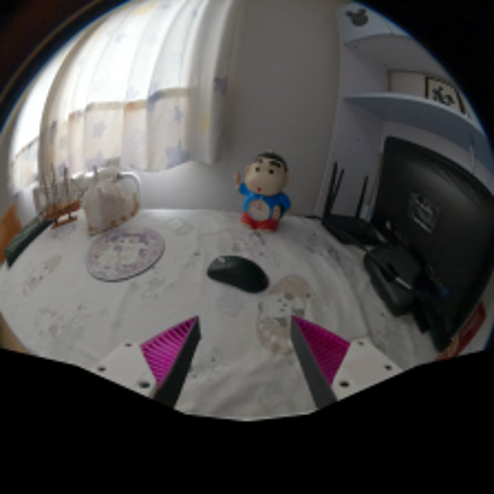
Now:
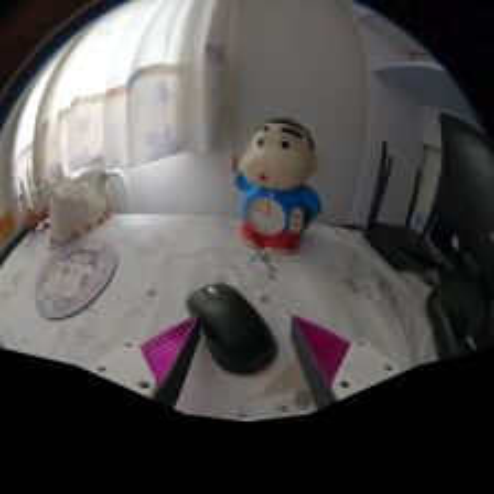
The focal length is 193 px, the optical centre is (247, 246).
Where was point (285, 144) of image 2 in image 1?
[271, 171]
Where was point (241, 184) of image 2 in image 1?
[243, 191]
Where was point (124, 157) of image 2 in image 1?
[142, 163]
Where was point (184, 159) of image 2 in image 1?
[189, 167]
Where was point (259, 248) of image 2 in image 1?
[253, 228]
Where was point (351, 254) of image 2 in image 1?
[311, 233]
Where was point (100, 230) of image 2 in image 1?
[134, 220]
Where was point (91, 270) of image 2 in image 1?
[144, 245]
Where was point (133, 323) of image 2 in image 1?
[191, 269]
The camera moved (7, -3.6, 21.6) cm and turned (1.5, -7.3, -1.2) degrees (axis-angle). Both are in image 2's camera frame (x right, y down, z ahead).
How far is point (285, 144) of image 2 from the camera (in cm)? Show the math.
Match in image 1: (271, 171)
Lens distortion: too large to triangulate
Estimated depth ≈ 22.8 cm
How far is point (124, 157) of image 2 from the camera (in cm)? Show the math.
Match in image 1: (142, 163)
Lens distortion: too large to triangulate
Estimated depth ≈ 48.3 cm
